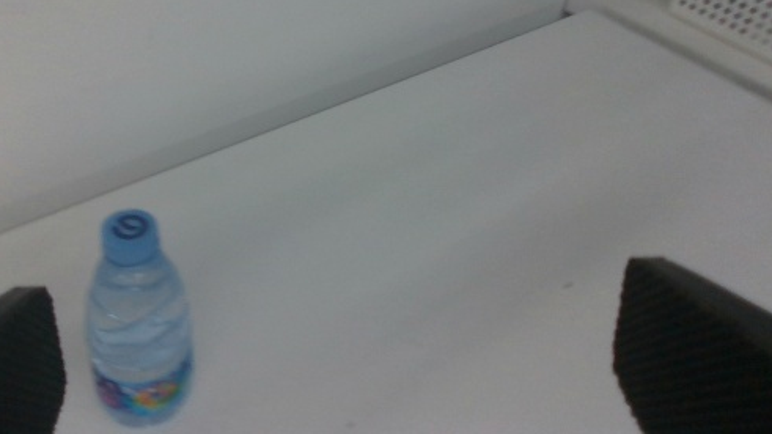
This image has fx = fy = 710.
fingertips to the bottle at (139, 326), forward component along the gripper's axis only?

The bottle at (139, 326) is 10.2 inches ahead.

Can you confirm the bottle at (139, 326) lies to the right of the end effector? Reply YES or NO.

NO

